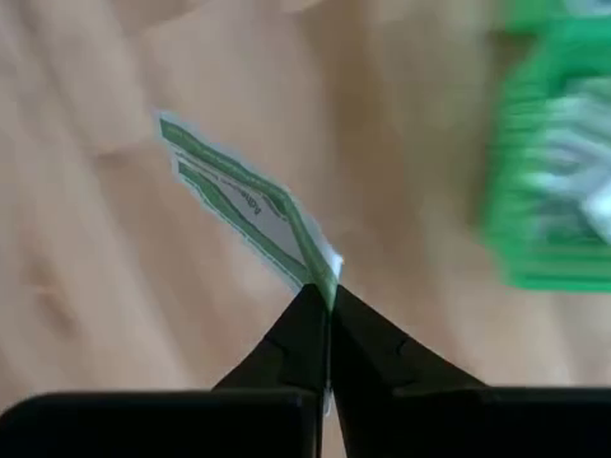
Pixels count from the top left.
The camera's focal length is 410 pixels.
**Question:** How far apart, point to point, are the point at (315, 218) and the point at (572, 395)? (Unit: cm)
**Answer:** 19.8 cm.

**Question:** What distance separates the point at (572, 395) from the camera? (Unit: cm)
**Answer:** 3.6 cm.

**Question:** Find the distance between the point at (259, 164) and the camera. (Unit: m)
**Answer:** 0.223 m.

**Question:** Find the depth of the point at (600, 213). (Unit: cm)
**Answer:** 20.1 cm.

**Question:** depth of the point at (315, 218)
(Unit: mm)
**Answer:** 232 mm.

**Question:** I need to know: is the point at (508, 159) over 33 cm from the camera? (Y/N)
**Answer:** N.

